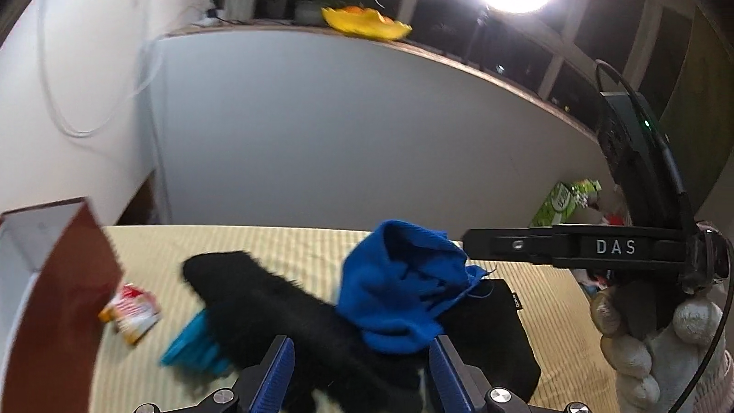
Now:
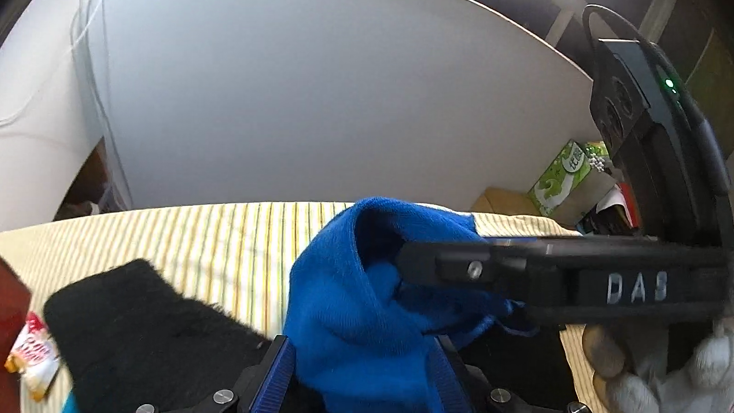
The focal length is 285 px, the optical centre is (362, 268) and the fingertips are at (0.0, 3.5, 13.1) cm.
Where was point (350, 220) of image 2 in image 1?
[382, 231]
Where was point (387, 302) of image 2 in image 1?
[400, 277]
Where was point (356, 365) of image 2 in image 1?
[380, 313]
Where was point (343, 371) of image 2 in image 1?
[372, 317]
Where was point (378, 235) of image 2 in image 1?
[397, 241]
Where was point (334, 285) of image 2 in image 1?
[371, 266]
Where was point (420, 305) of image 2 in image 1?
[419, 281]
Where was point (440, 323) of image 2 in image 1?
[432, 291]
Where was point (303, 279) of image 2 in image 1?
[351, 263]
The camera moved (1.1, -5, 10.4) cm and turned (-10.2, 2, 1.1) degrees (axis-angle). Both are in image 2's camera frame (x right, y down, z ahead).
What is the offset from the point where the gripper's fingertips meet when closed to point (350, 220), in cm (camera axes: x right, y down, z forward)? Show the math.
Match in image 1: (382, 231)
Lens distortion: small
Corrected for the turn = (382, 231) rotated by (10.2, -2, -1.1) degrees = (371, 177)
Shift in y = 177 - 220 = -43 px
Pixels from centre = 177 - 268 = -91 px
Depth = (focal length * move down - pixels from centre * move ahead) / shift = (285 * (-5) - (-91) * 10.4) / (-43) = (-1425 - (-946.4)) / (-43) = -478.6 / (-43) = 11.1 cm
Right of the camera = (x - centre x) * depth / focal length = (350 - 362) * 11.1 / 285 = -0.5 cm
Down from the camera = (y - centre y) * depth / focal length = (220 - 268) * 11.1 / 285 = -1.9 cm
Offset = (right, down, depth) - fingertips = (-0.5, -1.9, 11.1) - (0.0, 3.5, 13.1) = (-0.5, -5.4, -2.0) cm
Between the fingers? no
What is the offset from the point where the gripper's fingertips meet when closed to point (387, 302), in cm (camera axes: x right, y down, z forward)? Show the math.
Match in image 1: (400, 277)
Lens distortion: small
Corrected for the turn = (400, 277) rotated by (10.2, -2, -1.1) degrees = (390, 225)
Shift in y = 225 - 302 = -77 px
Pixels from centre = 225 - 268 = -43 px
Depth = (focal length * move down - pixels from centre * move ahead) / shift = (285 * (-5) - (-43) * 10.4) / (-77) = (-1425 - (-447.2)) / (-77) = -977.8 / (-77) = 12.7 cm
Right of the camera = (x - centre x) * depth / focal length = (387 - 362) * 12.7 / 285 = 1.1 cm
Down from the camera = (y - centre y) * depth / focal length = (302 - 268) * 12.7 / 285 = 1.5 cm
Offset = (right, down, depth) - fingertips = (1.1, 1.5, 12.7) - (0.0, 3.5, 13.1) = (1.1, -2.0, -0.4) cm
Between the fingers? no
